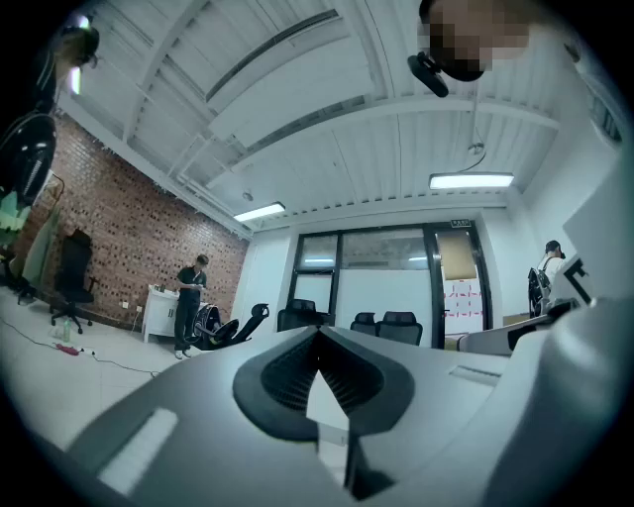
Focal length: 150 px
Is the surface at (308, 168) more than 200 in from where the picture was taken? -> no
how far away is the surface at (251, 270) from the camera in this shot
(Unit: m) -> 3.184
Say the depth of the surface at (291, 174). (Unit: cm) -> 210.6
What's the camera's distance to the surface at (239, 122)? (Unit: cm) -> 106.8
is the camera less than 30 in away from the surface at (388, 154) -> no
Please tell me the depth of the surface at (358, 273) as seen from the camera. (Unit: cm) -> 251.8
